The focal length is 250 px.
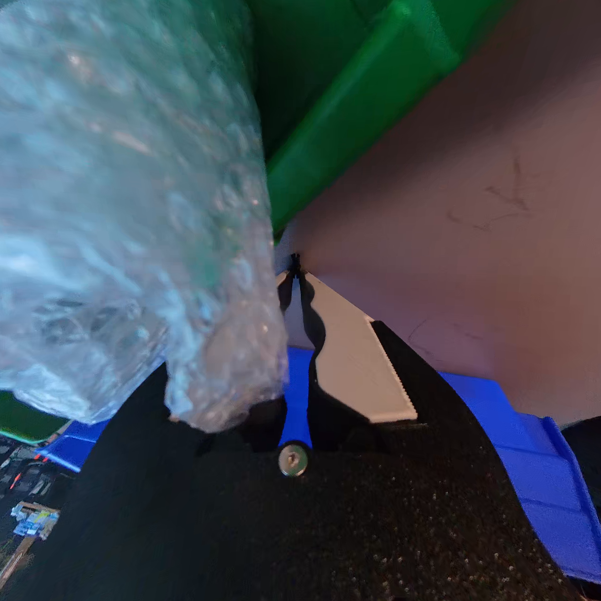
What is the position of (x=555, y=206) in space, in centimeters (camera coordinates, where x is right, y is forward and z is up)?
(10.9, 10.7, 4.0)

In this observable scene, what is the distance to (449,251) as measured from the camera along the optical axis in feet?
0.42

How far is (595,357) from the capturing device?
0.16 m

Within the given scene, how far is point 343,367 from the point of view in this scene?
0.08m

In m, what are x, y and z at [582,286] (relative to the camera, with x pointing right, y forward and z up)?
(0.144, 0.129, 0.007)

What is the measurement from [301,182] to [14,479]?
16.890 ft

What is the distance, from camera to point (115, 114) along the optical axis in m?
0.04

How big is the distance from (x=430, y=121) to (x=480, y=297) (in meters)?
0.10

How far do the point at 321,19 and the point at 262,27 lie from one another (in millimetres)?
20

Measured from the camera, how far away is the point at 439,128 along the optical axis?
3.81 inches

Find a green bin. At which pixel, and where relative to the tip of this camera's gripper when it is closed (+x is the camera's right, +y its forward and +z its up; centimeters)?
(341, 114), offset (0.9, -9.4, 2.9)

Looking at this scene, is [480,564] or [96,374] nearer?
[480,564]

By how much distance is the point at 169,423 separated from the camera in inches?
2.46

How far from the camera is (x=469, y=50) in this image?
82 mm

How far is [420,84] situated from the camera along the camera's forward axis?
52 mm

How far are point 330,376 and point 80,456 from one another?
182 millimetres

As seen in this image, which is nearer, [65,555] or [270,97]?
[65,555]

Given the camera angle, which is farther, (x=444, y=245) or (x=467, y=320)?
(x=467, y=320)
